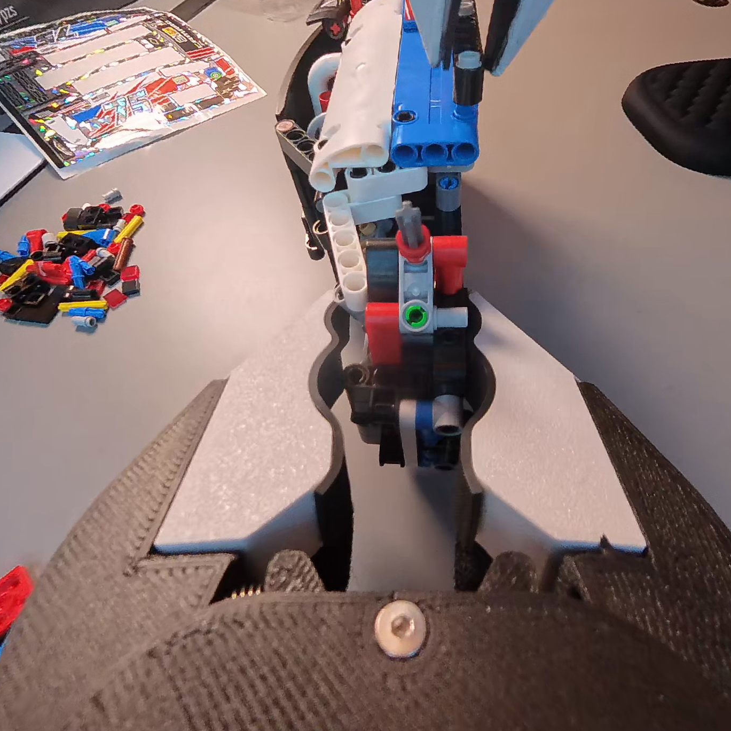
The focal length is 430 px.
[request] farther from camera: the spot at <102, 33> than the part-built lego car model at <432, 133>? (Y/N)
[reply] Y
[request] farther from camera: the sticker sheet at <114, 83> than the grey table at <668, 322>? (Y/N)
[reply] Y
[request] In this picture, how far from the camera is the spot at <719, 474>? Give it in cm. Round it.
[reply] The spot at <719, 474> sits about 17 cm away.
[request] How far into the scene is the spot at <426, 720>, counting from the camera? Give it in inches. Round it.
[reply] I'd estimate 2 in.
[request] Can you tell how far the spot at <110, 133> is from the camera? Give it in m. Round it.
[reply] Approximately 0.31 m.
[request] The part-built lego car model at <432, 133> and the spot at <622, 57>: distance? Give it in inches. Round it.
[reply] ~15 in
